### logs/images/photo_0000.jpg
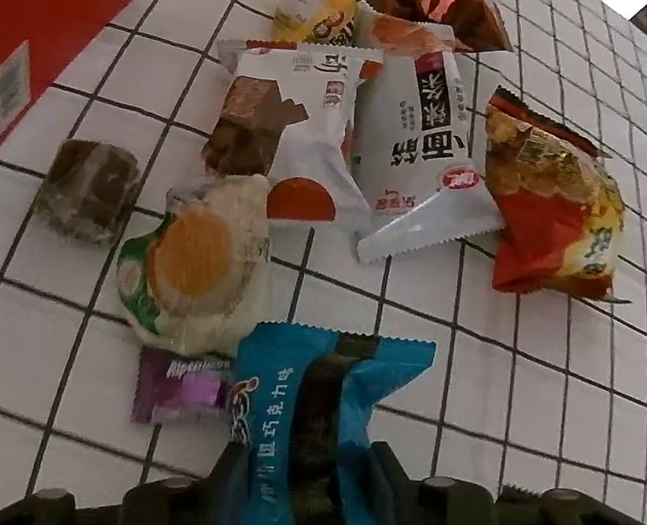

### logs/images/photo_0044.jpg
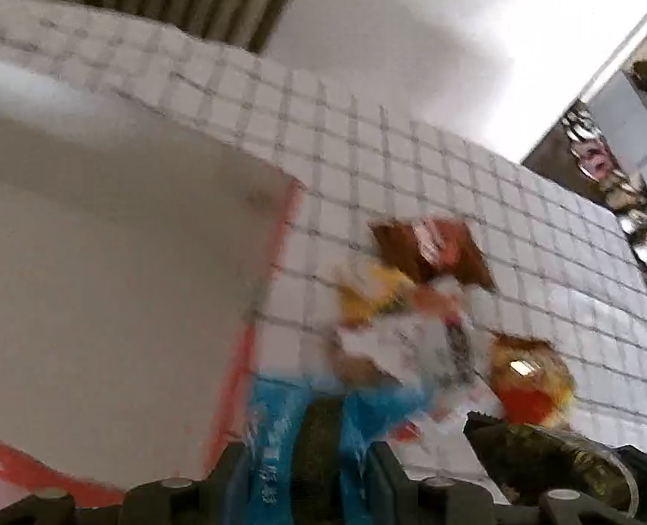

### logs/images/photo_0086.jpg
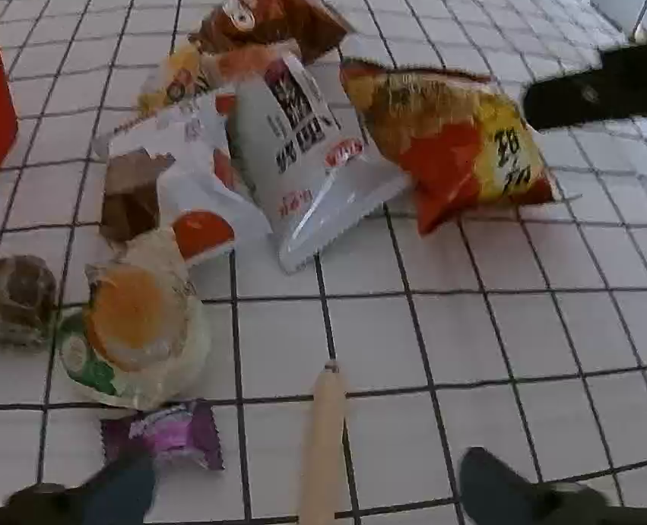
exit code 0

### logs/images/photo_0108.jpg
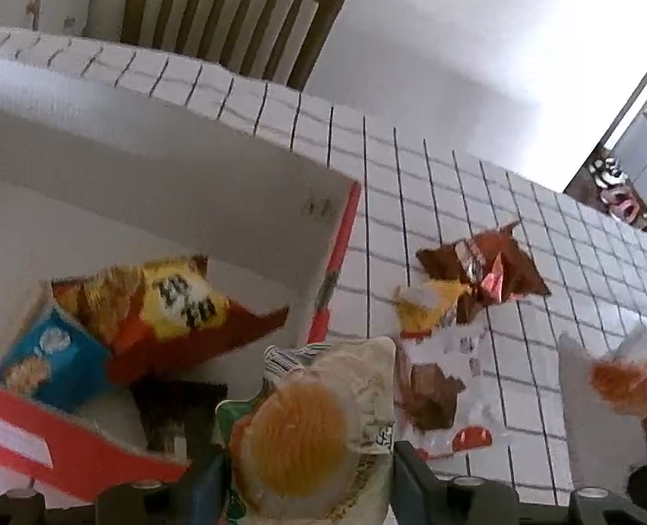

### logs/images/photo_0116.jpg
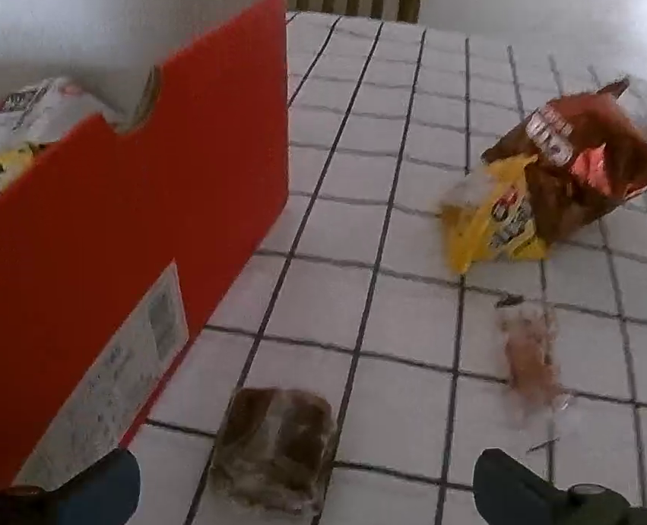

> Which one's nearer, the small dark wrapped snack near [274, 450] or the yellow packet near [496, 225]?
small dark wrapped snack
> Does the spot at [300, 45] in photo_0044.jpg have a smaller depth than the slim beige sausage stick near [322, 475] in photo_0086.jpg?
no
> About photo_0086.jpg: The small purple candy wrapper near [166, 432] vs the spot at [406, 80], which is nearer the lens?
small purple candy wrapper near [166, 432]
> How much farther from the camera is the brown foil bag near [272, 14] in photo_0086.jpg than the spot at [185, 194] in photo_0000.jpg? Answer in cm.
9.6
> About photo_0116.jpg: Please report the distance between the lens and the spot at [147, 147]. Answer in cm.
14.7
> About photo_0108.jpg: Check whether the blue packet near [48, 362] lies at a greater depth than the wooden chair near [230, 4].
no
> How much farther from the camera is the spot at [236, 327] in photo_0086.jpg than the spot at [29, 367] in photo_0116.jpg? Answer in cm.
10.6
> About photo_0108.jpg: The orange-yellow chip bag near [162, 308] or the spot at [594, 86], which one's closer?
orange-yellow chip bag near [162, 308]
